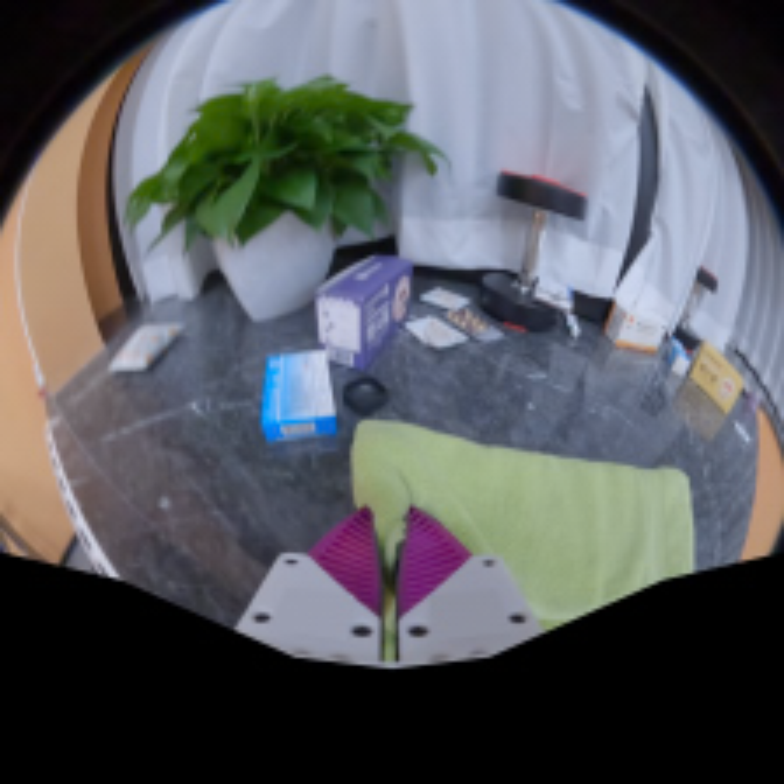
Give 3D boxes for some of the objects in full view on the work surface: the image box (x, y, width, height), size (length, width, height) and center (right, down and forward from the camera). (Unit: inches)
1. blue box: [262, 350, 74, 91], [4.2, 2.9, 1.0], [-3.9, 0.1, 12.7] in

